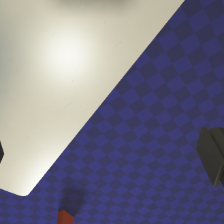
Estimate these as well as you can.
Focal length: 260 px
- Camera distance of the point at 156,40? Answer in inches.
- It's about 35 in away.
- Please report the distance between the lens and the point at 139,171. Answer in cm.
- About 125 cm from the camera.
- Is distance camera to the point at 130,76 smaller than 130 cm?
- Yes.
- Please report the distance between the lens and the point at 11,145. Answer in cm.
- 32 cm or so.
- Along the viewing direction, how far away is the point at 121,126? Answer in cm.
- 108 cm, roughly.
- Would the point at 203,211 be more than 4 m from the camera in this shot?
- No.
